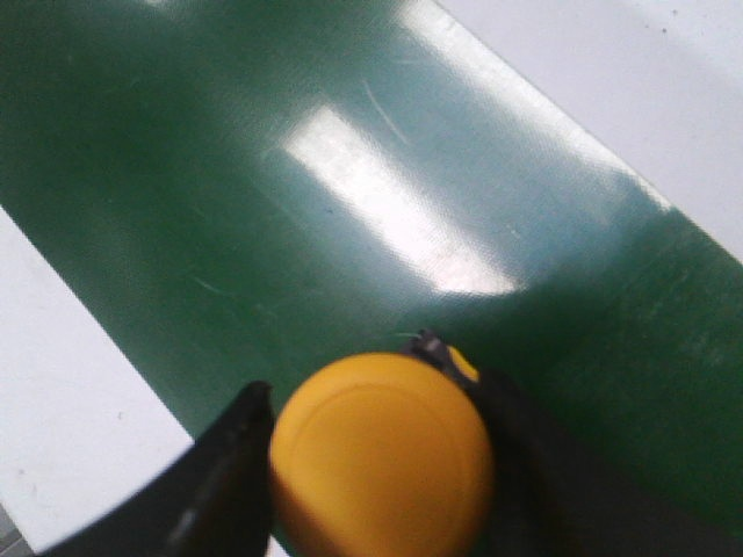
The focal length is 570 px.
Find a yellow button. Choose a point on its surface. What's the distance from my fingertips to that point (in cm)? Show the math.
Where the fingertips would meet: at (382, 422), depth: about 11.7 cm
Yellow button: at (380, 454), depth: about 9.3 cm
Forward = object depth - fingertip depth = 9.3 - 11.7 = -2.4 cm
Right of the fingertips: about -0.1 cm
Down from the fingertips: about -0.1 cm
Distance = sqrt(forward^2 + right^2 + down^2) = sqrt((-2.4)^2 + (-0.1)^2 + (-0.1)^2) = 2.4 cm
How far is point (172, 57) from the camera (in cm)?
19.6
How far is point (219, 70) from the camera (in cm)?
19.1
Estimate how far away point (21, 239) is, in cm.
28.4
